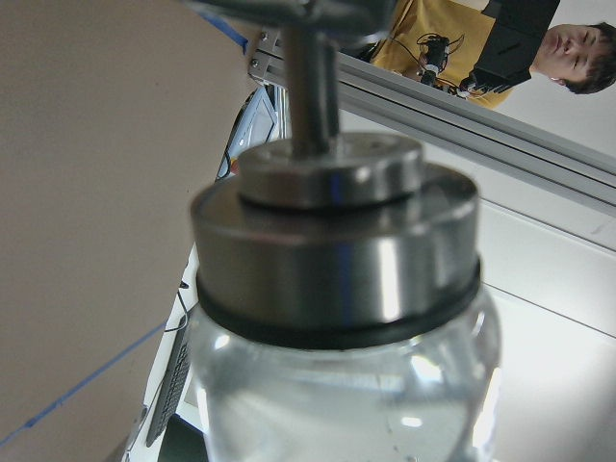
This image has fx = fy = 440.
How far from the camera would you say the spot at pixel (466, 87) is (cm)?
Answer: About 115.4 centimeters from the camera.
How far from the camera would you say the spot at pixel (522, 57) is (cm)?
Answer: About 106.6 centimeters from the camera.
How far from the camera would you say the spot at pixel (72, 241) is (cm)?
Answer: About 35.7 centimeters from the camera.
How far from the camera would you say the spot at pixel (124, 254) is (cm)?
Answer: About 45.0 centimeters from the camera.
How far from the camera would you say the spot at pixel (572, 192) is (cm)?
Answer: About 51.1 centimeters from the camera.
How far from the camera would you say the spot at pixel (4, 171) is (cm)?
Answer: About 26.3 centimeters from the camera.
